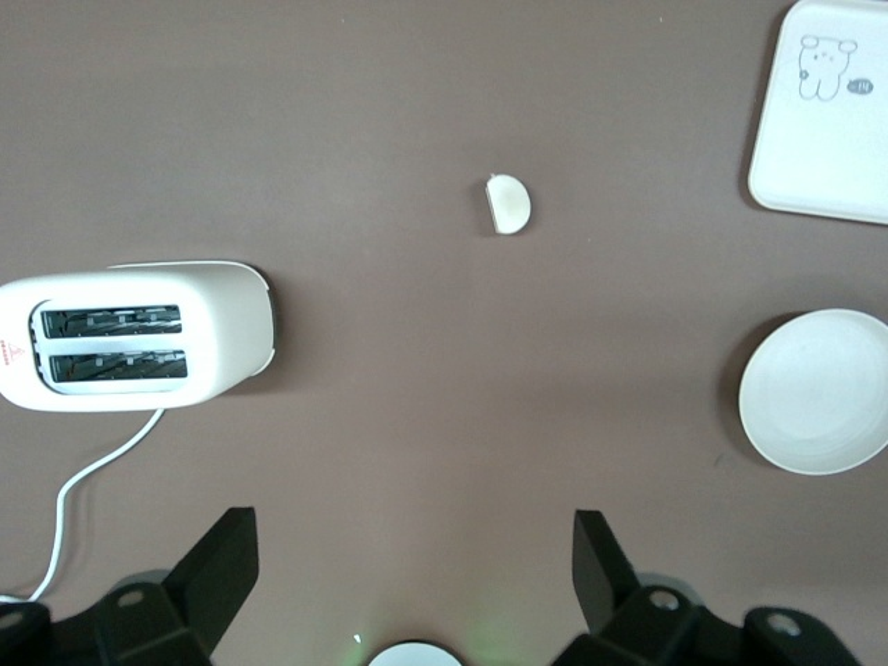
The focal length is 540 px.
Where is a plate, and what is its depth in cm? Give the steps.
Pixel: (815, 380)
Edge pixels: (813, 312), (813, 473)
Apparent size = 473 - 312 = 161 px
Physical size ≈ 19.7 cm
Depth = focal length · physical size / apparent size = 540 · 19.7 / 161 = 66.1 cm
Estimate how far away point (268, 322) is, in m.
0.613
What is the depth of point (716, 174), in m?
0.604
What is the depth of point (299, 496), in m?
0.680
